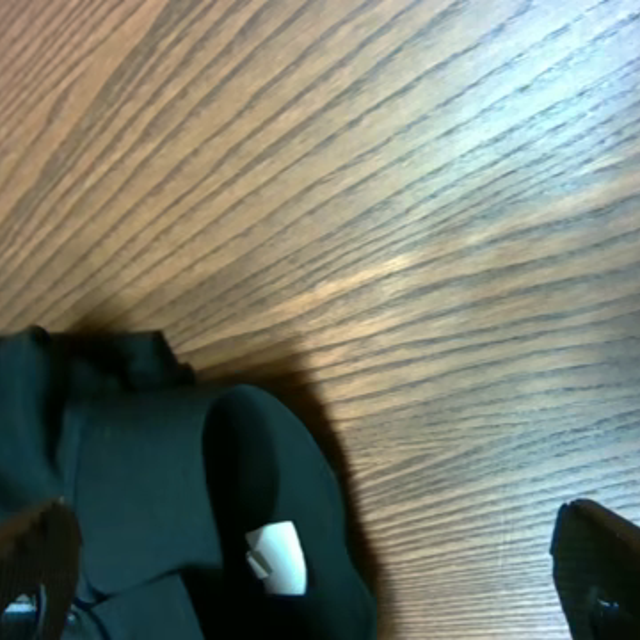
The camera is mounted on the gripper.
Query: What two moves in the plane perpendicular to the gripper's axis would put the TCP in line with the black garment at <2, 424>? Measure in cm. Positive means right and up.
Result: [-12.4, -6.1]
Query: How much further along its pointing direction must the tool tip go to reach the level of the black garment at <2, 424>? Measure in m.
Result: 0.115
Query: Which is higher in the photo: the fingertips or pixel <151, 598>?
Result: the fingertips
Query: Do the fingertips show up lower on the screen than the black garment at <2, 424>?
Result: yes
